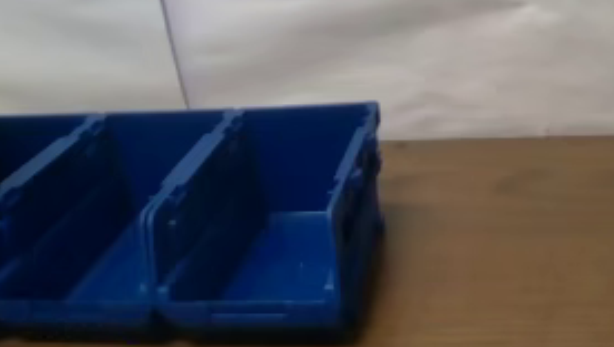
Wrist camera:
The depth gap between the surface at x=248, y=227 and the farther surface at x=401, y=10 is 0.08 m.
The direct distance between the surface at x=116, y=141 and the surface at x=477, y=163 works out to 0.26 m.
A straight line from the surface at x=61, y=225 to the surface at x=179, y=207 would be 0.11 m long.
